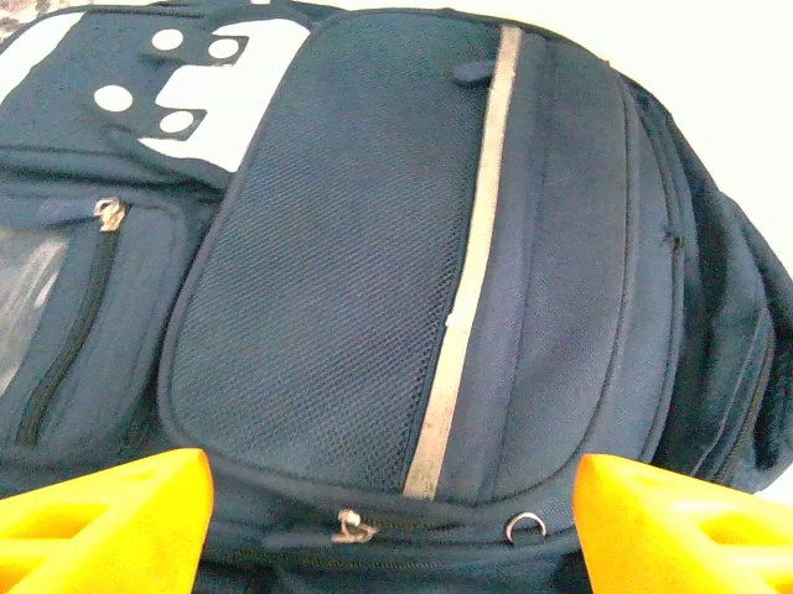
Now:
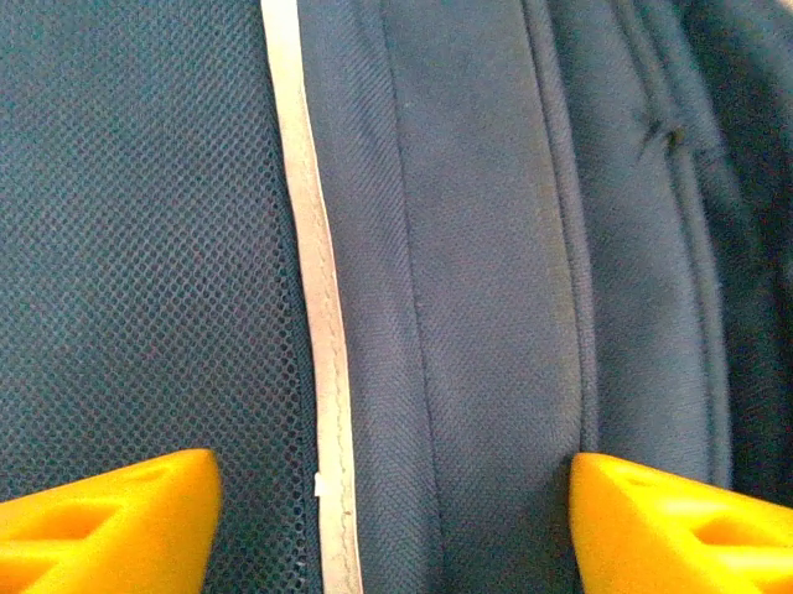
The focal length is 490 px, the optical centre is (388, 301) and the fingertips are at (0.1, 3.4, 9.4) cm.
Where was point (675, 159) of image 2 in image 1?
[677, 252]
